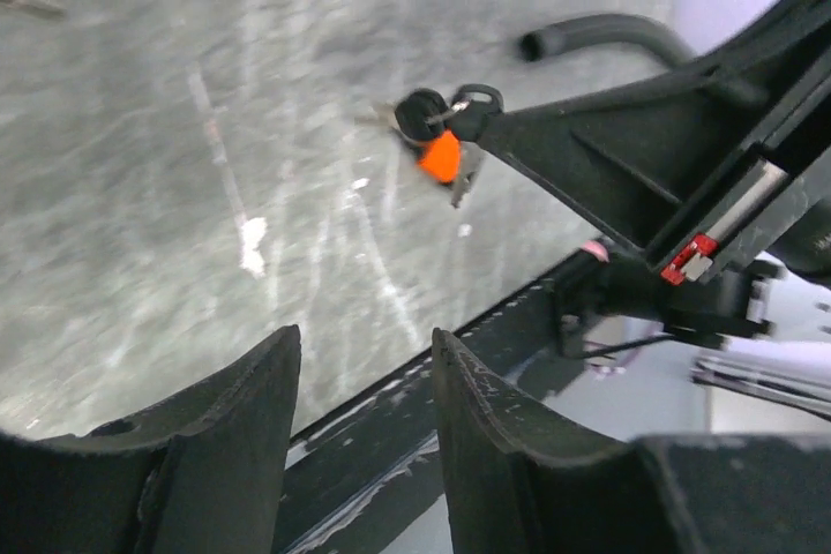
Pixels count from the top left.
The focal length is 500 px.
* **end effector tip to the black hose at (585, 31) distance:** 409 mm.
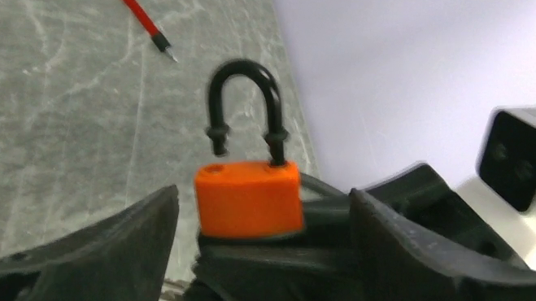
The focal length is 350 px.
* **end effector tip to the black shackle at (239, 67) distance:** 54 mm.
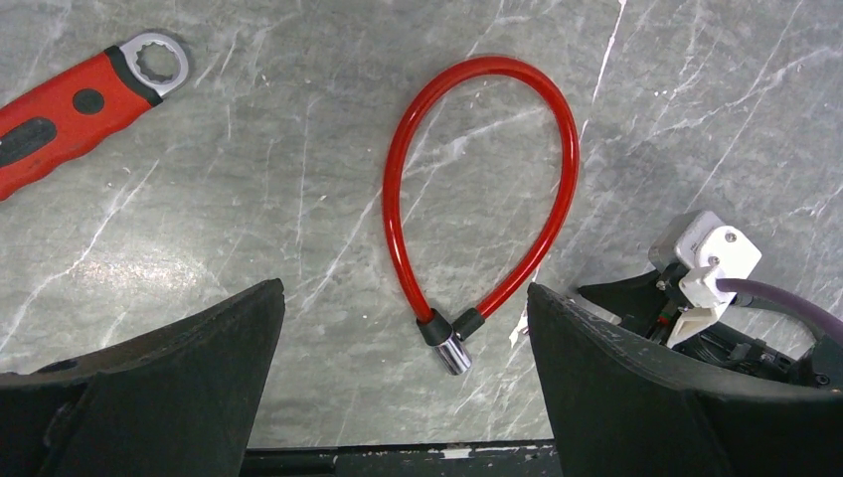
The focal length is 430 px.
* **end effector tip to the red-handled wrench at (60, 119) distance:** 209 mm.
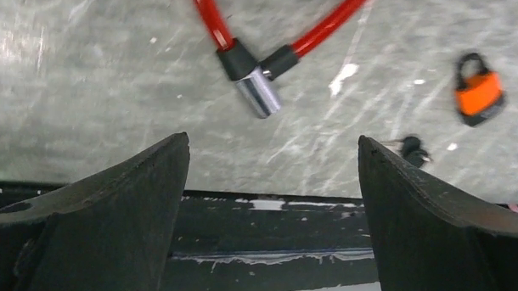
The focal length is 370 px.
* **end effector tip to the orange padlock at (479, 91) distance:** 275 mm.
